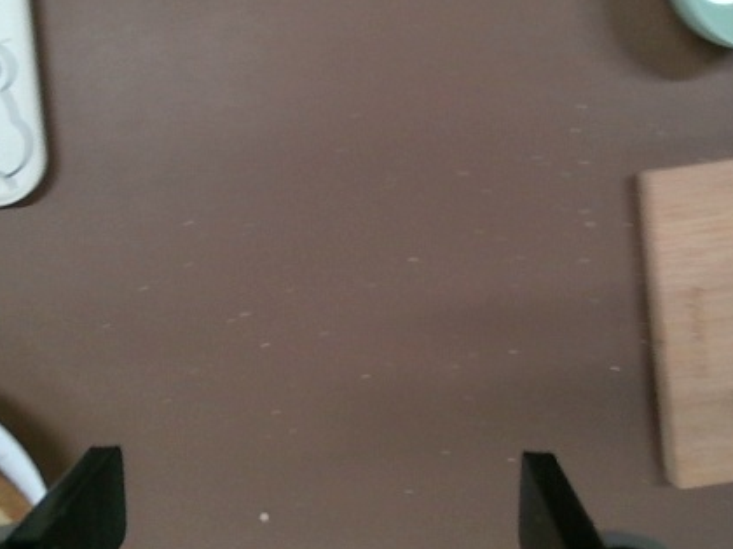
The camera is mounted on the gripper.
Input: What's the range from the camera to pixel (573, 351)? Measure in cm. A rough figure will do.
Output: 50 cm.
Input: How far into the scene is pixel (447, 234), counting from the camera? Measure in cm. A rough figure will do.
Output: 49 cm.
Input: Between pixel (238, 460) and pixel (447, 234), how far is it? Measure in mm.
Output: 228 mm.
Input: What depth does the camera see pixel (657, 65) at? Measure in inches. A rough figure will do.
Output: 19 in.
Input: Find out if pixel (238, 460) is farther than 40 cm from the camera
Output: Yes.
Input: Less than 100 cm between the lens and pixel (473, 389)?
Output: Yes.
